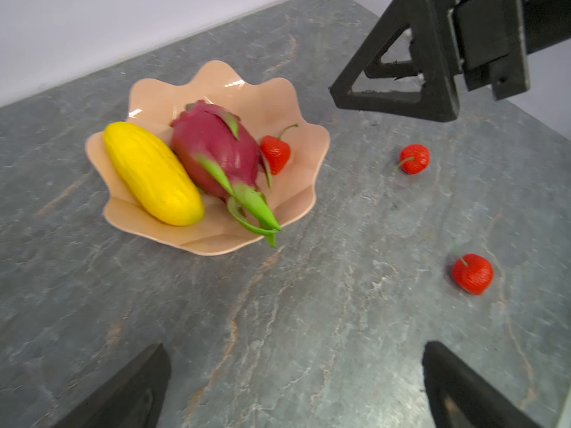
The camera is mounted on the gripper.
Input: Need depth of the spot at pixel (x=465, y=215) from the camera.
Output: 13.6 inches
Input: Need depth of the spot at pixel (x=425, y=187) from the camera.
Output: 14.2 inches
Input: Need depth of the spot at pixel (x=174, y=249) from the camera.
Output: 11.6 inches
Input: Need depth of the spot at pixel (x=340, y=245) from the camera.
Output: 12.3 inches
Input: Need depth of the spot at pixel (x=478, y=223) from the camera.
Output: 13.5 inches
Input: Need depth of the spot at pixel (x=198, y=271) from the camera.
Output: 11.2 inches
